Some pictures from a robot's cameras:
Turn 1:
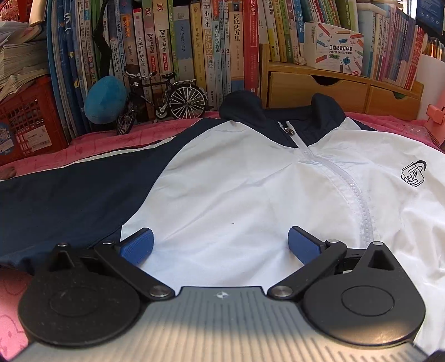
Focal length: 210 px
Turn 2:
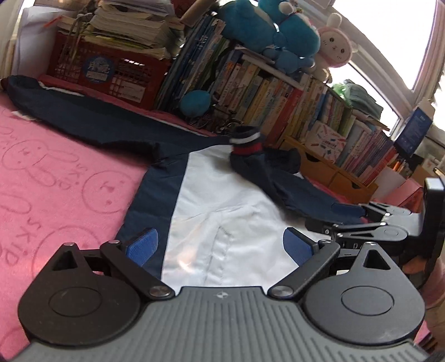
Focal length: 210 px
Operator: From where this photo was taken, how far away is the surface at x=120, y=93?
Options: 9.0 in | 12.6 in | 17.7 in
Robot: 17.7 in
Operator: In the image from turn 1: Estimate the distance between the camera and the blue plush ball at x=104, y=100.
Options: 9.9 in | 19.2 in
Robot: 9.9 in
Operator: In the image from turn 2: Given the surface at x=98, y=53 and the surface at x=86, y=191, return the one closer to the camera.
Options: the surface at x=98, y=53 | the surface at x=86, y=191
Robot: the surface at x=86, y=191
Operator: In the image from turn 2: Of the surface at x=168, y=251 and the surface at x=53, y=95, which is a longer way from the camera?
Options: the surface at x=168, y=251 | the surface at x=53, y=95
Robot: the surface at x=53, y=95
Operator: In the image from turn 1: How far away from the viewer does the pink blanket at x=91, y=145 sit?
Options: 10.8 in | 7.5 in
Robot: 10.8 in
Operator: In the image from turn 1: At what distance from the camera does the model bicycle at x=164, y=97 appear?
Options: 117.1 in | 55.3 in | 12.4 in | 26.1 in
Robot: 12.4 in
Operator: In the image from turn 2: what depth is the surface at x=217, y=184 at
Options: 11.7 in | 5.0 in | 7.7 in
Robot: 11.7 in
